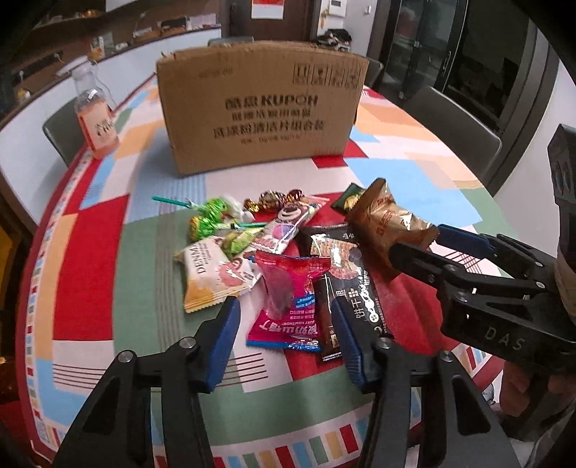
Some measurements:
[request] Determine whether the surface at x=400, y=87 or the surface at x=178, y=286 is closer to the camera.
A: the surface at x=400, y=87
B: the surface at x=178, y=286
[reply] B
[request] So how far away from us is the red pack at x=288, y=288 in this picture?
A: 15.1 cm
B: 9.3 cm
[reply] A
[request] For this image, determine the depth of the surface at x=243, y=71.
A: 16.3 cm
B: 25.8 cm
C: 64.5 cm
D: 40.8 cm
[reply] A
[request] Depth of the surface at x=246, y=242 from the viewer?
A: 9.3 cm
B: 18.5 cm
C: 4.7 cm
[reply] B
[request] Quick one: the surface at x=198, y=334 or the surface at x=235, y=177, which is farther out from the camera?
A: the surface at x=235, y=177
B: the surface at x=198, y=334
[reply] A
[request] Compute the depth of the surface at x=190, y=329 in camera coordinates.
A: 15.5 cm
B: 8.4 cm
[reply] A
